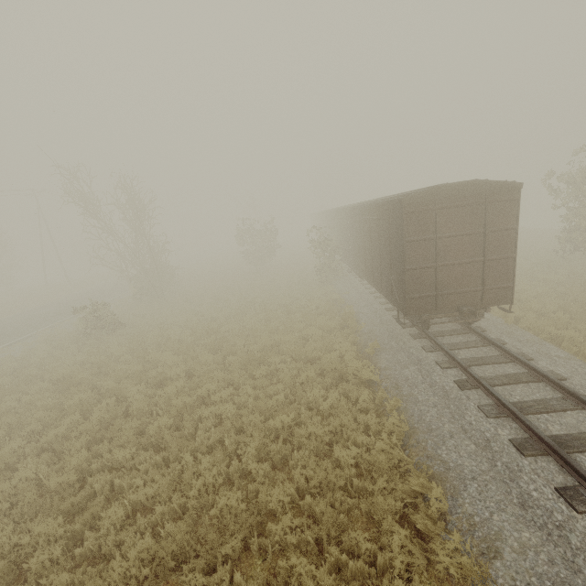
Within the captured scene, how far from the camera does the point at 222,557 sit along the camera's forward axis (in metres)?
4.78

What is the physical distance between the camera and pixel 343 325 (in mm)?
13703

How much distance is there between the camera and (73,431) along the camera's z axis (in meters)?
8.53

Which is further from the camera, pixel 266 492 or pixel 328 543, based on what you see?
pixel 266 492

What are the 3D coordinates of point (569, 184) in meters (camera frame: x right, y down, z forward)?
(15.83, -6.22, 16.80)

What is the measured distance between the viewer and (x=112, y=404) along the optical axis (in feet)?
29.0

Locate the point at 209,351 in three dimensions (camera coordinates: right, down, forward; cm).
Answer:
(-363, 252, 1269)

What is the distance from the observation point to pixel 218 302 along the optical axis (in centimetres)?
2048

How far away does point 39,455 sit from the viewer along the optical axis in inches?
311

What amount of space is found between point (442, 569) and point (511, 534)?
1.23m

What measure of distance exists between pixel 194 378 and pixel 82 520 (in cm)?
464

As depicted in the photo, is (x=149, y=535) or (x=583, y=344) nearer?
(x=149, y=535)

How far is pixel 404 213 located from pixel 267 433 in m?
7.04

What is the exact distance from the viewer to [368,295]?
16125 millimetres

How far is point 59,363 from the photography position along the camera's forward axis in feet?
41.9

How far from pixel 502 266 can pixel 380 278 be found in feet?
13.3

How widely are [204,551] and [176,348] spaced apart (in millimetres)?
9234

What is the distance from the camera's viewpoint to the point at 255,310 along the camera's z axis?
1827 centimetres

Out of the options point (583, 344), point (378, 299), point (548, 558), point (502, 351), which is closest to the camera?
point (548, 558)

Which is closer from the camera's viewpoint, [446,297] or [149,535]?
[149,535]

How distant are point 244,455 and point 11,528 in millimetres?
4365

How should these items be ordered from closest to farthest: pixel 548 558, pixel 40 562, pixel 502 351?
pixel 548 558 < pixel 40 562 < pixel 502 351
